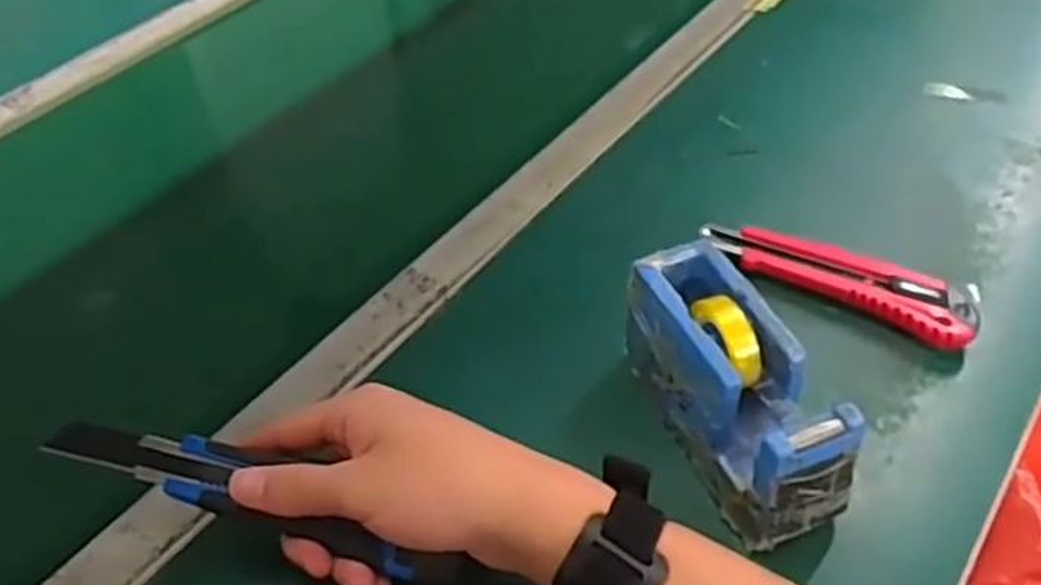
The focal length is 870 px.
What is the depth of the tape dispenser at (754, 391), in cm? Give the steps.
Edges: (662, 249), (825, 521)
Physical size parallel to the image plane ≈ 15.6 cm
Size in pixels = sqrt((825 - 662)^2 + (521 - 249)^2) = 317 px
Depth = focal length * physical size / size in pixels = 870 * 15.6 / 317 = 42.8 cm
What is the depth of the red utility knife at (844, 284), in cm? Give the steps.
Edges: (701, 235), (981, 315)
Physical size parallel to the image plane ≈ 17.3 cm
Size in pixels = sqrt((981 - 701)^2 + (315 - 235)^2) = 291 px
Depth = focal length * physical size / size in pixels = 870 * 17.3 / 291 = 51.7 cm
